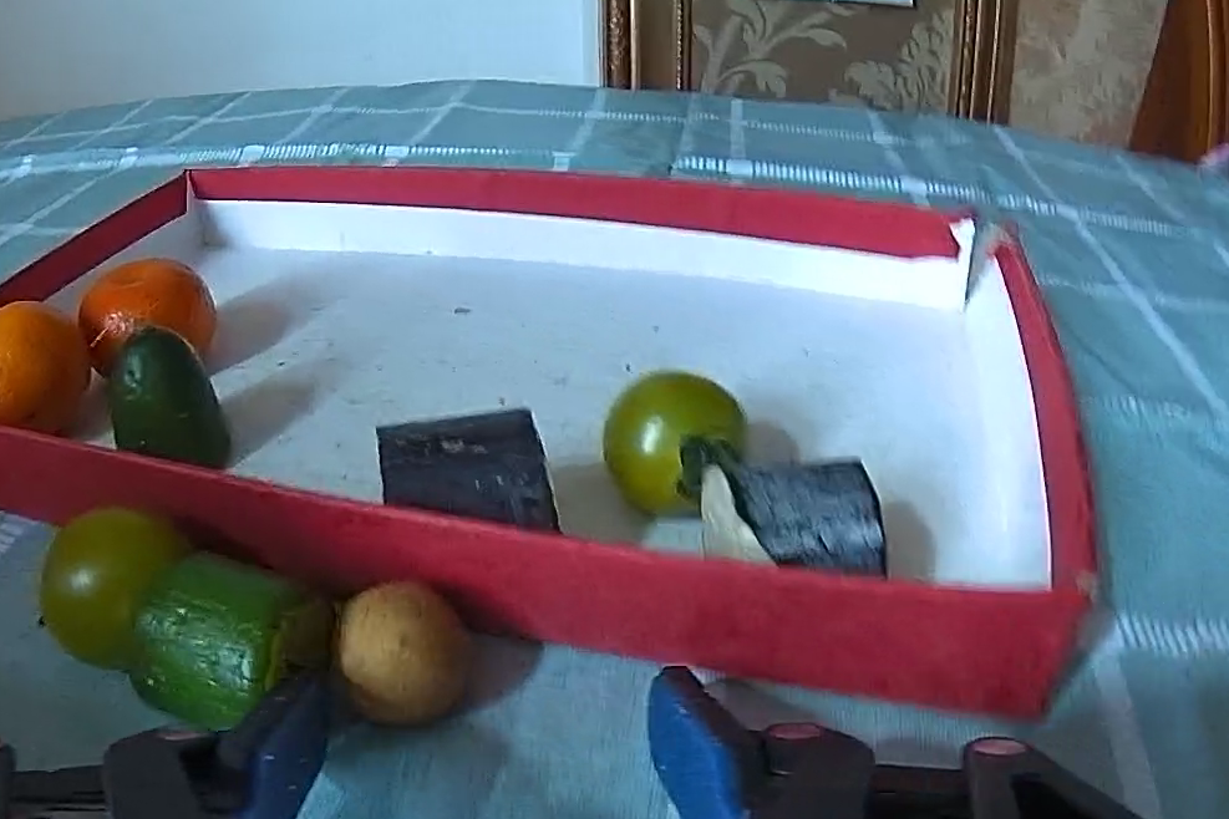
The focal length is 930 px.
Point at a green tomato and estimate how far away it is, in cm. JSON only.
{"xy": [666, 407], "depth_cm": 20.3}
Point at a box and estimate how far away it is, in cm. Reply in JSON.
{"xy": [375, 295], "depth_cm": 32.2}
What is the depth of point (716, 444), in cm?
19.8
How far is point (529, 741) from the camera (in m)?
0.168
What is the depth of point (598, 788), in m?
0.158
